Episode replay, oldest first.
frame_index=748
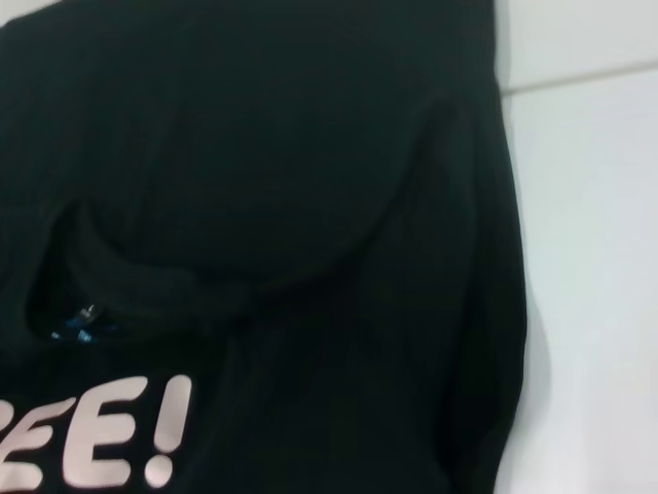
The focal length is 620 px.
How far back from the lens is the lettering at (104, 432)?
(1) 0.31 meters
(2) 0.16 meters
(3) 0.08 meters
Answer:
1
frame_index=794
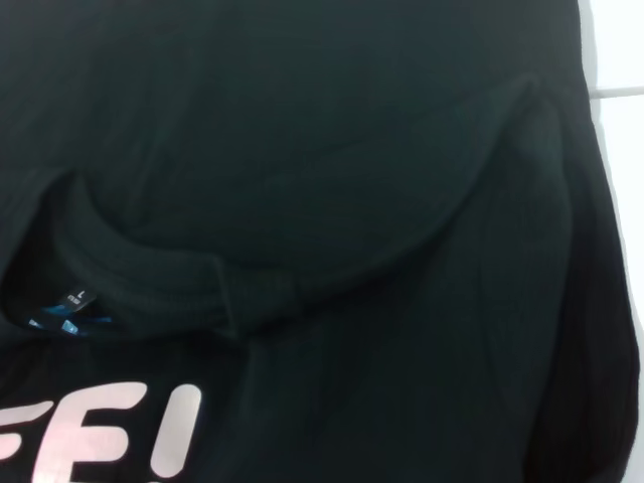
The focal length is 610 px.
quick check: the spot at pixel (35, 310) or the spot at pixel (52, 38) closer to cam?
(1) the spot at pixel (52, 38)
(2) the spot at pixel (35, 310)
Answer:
2
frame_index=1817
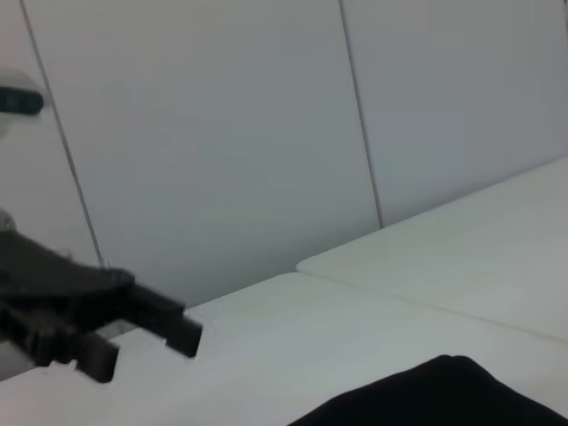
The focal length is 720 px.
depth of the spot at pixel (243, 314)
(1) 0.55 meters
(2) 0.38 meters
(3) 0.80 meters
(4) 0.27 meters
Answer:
3
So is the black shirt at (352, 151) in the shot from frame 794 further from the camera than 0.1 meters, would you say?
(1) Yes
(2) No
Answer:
1
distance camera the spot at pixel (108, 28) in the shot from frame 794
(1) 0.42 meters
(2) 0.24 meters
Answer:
1
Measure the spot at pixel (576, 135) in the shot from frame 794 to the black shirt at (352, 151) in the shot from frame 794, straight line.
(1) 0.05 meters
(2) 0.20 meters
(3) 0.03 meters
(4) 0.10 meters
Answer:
4
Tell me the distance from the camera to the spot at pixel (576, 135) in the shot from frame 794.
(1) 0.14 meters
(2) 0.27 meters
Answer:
2
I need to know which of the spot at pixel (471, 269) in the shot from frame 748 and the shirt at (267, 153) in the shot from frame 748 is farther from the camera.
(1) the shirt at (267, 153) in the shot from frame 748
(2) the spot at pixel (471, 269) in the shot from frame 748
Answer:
1
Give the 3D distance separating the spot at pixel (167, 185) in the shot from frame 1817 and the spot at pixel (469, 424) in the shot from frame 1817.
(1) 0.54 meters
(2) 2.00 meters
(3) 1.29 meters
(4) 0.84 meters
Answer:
1
